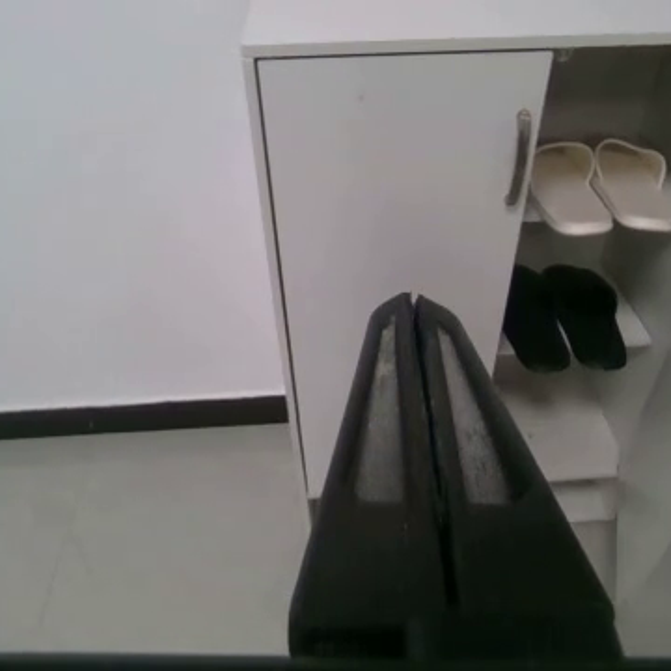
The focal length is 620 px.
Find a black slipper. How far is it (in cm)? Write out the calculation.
Position in the image: (582, 291)
Opposite edges: (561, 325), (616, 306)
Size in pixels = sqrt((616 - 561)^2 + (325 - 306)^2) = 58 px
True size ≈ 7.7 cm
Distance = focal length * true size / size in pixels = 620 * 7.7 / 58 = 82.3 cm
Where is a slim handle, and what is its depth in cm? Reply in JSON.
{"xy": [524, 114], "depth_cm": 50.4}
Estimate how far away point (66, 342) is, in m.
0.968
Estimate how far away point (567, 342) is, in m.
0.805
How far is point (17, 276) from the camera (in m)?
0.881
